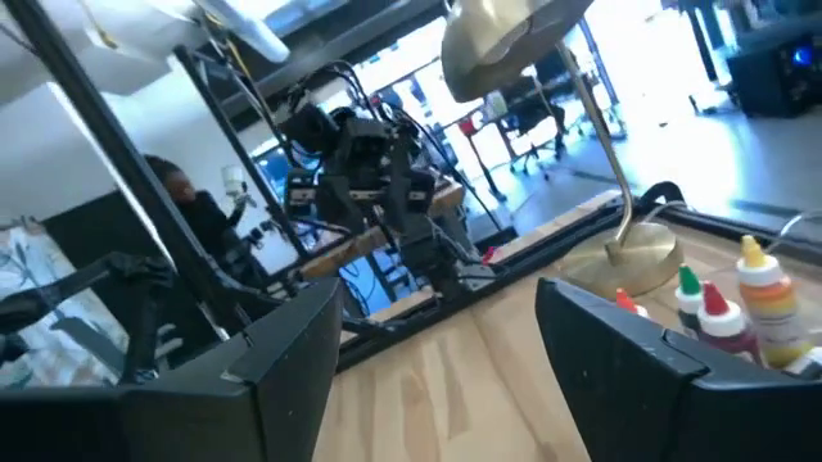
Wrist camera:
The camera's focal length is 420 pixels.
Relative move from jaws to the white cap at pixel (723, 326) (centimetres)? Approximately 22.3 cm right, 12.0 cm down and 16.8 cm forward.
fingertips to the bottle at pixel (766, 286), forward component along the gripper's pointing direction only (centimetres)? It's 20.1 cm.
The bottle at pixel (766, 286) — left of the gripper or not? No.
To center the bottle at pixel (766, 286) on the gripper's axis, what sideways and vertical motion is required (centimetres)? The alignment correction needed for the bottle at pixel (766, 286) in the tool frame is 27.7 cm right and 10.4 cm down.
